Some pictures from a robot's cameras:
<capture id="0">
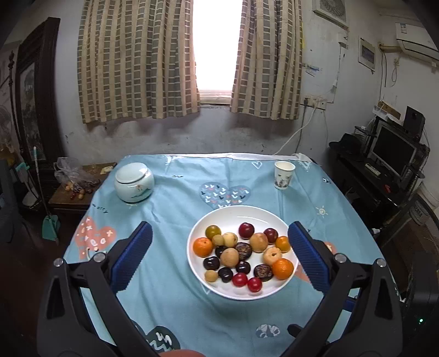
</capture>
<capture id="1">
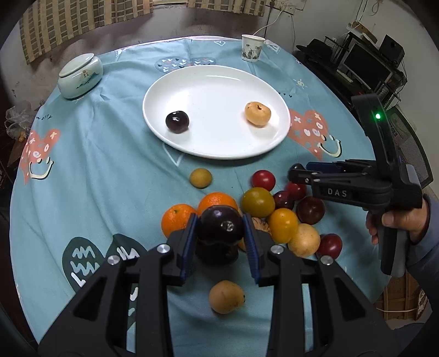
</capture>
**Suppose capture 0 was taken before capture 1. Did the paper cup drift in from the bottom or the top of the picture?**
the bottom

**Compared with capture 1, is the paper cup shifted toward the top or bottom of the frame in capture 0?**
bottom

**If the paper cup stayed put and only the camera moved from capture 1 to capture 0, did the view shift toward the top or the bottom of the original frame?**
the top

